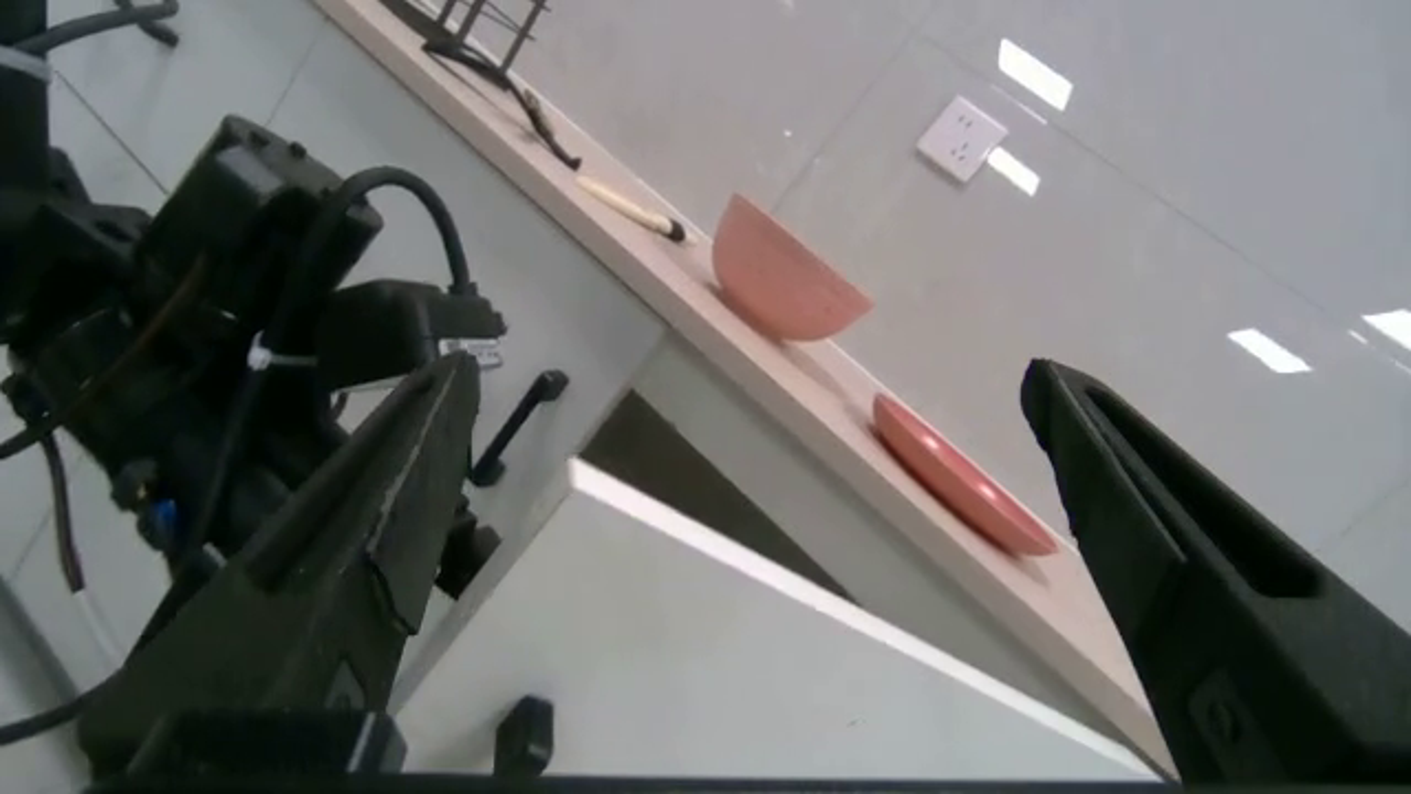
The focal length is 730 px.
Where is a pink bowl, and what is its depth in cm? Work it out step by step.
Pixel: (785, 294)
Edge pixels: (717, 235), (834, 333)
Apparent size = √((834 − 717)² + (333 − 235)²) = 153 px
True size ≈ 12.2 cm
Distance = focal length × true size ÷ apparent size = 730 × 12.2 ÷ 153 = 58.2 cm
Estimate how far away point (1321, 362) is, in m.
0.838
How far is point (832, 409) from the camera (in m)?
0.507
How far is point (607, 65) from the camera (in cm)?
113.8
